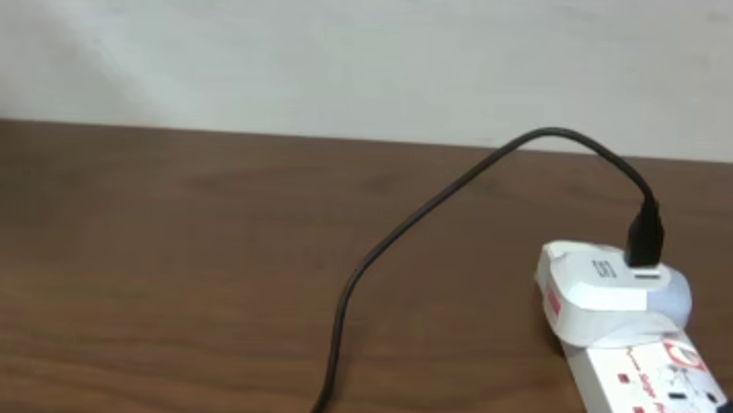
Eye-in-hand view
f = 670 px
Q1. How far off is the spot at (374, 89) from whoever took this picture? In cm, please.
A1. Around 60.4 cm.

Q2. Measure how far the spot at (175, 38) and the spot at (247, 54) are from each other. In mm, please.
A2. Best guess: 64 mm.

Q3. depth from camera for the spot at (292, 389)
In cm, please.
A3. 32.8 cm from the camera.

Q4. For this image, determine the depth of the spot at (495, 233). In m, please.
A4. Estimated at 0.475 m.

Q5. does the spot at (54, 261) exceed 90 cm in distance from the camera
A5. No

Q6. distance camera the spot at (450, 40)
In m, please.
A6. About 0.583 m from the camera.

